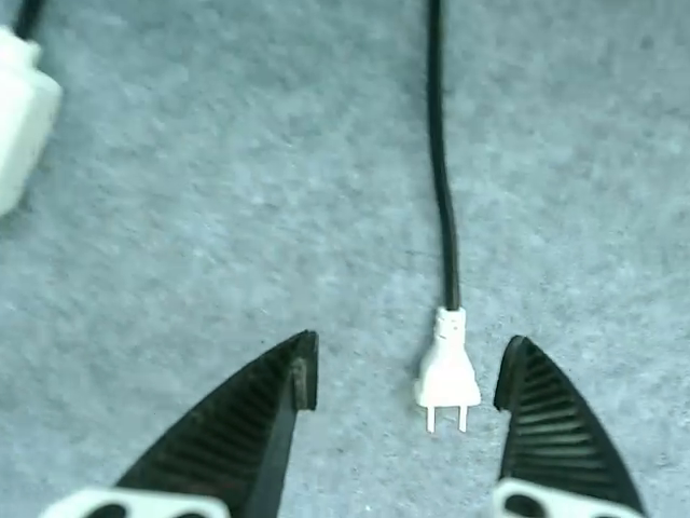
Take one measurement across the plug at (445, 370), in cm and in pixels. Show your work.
Real size ≈ 2.1 cm
Edge pixels: (420, 375), (472, 365)
Size in the image = √((472 − 420)² + (375 − 365)²) = 53 px
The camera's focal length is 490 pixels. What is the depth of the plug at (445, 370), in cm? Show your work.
Distance = focal length × real size ÷ size in the image = 490 × 2.1 ÷ 53 = 19.4 cm
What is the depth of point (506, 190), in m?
0.165
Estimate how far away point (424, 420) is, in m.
0.206
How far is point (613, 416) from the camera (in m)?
0.204
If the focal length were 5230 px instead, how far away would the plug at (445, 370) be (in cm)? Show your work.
Distance = focal length × real size ÷ size in the image = 5230 × 2.1 ÷ 53 = 207.2 cm
